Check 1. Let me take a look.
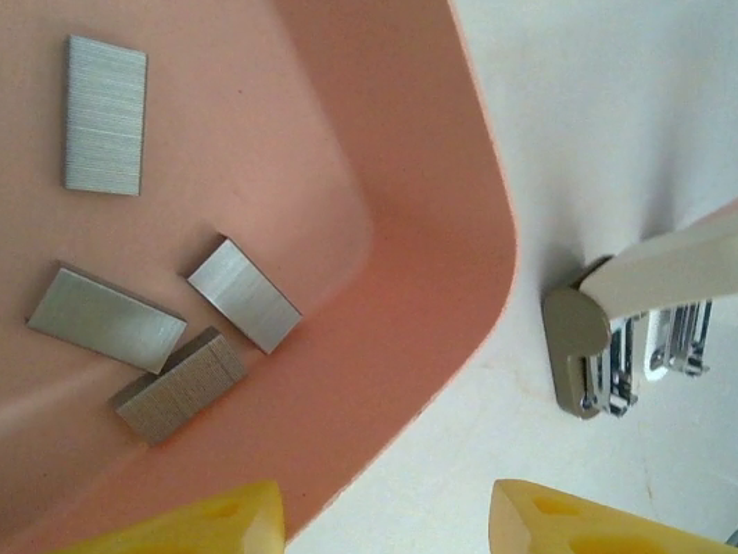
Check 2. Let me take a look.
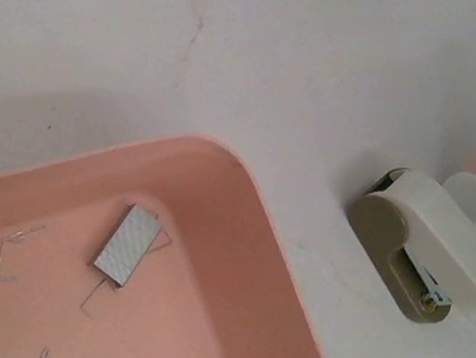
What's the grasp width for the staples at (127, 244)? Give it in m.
About 0.012 meters.

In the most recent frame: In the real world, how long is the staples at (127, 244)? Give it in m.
About 0.026 meters.

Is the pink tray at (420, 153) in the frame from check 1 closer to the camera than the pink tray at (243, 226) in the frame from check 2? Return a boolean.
True

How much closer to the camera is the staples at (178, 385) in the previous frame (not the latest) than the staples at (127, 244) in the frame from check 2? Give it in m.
0.074 meters.

